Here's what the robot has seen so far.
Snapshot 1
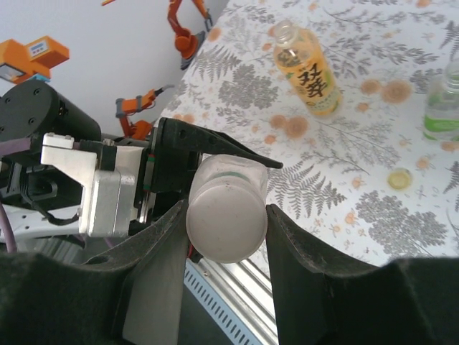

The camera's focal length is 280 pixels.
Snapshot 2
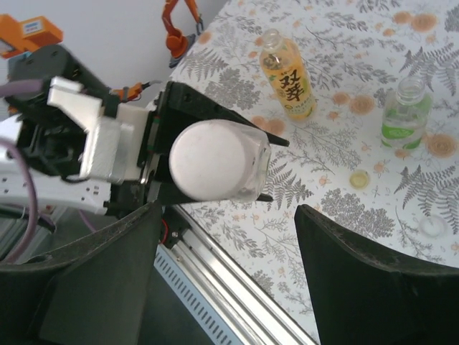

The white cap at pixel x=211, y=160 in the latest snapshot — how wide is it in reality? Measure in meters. It measures about 0.04 metres.
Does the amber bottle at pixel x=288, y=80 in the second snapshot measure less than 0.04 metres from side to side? nope
